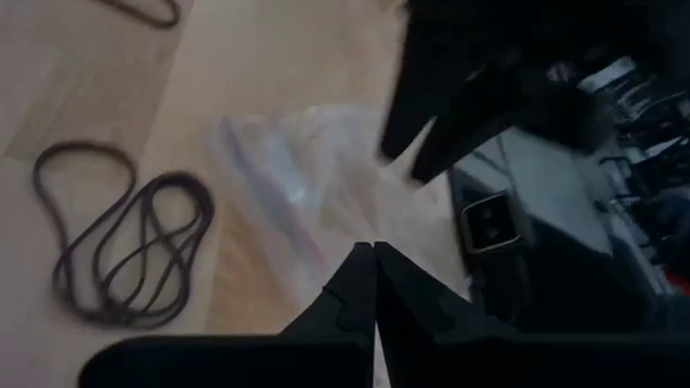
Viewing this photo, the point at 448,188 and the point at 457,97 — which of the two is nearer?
the point at 457,97

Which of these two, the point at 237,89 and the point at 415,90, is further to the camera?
the point at 237,89

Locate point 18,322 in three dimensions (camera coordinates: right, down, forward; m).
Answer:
(-0.106, 0.042, 0.118)

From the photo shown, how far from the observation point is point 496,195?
0.990 ft

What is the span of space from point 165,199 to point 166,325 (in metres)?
0.055

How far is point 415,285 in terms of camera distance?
3.03 inches

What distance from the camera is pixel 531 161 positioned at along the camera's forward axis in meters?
2.783

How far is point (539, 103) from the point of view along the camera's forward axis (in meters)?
0.189

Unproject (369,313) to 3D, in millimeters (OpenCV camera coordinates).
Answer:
(4, 21, 65)

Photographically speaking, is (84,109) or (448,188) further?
(448,188)

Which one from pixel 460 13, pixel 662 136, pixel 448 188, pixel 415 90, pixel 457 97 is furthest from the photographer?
pixel 662 136

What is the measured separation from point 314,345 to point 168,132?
17.5cm

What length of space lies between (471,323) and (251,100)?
0.201 metres

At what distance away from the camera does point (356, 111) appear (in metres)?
0.298

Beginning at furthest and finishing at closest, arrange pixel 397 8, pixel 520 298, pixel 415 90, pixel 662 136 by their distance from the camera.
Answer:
pixel 662 136 > pixel 397 8 > pixel 520 298 > pixel 415 90

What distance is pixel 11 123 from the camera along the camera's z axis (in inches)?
5.50

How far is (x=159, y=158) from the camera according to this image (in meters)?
0.173

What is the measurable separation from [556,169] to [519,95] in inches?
133.40

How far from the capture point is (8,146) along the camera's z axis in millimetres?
136

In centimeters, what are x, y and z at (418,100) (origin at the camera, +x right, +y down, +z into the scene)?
(3.5, -4.5, 17.8)

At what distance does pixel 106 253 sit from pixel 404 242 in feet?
0.611

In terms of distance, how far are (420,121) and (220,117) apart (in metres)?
0.110

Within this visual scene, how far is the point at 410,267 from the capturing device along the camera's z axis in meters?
0.087
